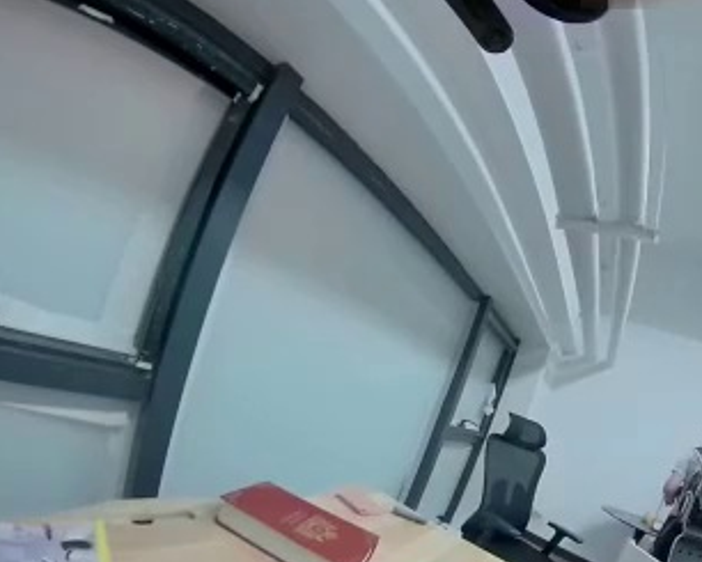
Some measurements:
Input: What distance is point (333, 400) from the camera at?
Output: 1.37 meters
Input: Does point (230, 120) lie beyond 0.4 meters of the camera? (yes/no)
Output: yes
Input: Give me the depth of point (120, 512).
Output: 0.42 meters
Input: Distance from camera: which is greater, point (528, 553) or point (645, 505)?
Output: point (645, 505)
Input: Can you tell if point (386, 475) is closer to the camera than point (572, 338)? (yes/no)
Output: yes
